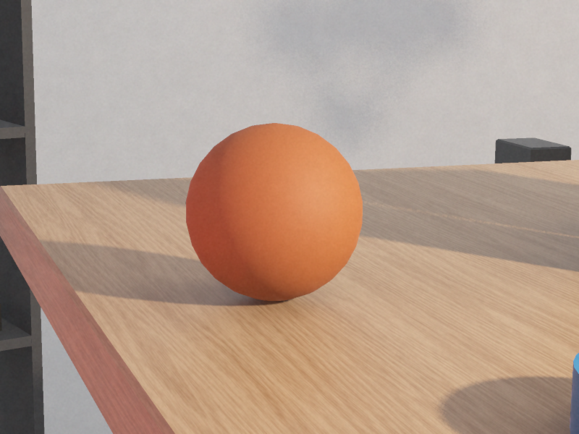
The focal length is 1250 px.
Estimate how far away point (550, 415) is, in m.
0.353
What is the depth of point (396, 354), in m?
0.409
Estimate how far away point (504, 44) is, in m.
3.877
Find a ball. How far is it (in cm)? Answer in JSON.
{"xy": [273, 212], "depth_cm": 43.8}
